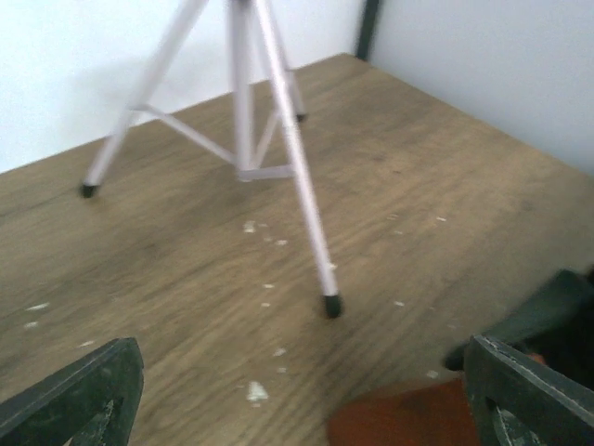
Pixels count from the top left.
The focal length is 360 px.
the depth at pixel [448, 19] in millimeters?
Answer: 689mm
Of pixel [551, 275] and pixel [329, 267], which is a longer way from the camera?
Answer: Pixel [551, 275]
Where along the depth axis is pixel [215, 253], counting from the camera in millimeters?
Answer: 424mm
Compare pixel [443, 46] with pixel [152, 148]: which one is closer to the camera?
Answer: Pixel [152, 148]
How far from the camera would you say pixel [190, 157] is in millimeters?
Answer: 536mm
